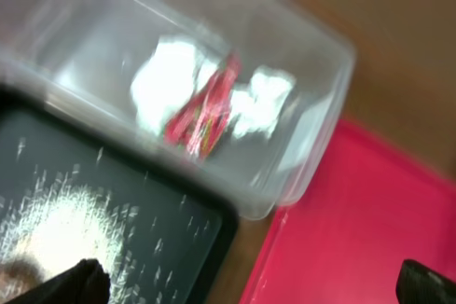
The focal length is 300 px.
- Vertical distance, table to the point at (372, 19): 1.1 in
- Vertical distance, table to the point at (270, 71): 0.6 in
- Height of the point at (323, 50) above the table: 3.8 in
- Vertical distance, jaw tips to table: 9.4 in
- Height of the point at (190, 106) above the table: 1.1 in
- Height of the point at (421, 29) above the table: 2.2 in
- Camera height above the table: 13.2 in
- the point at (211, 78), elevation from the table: 1.3 in
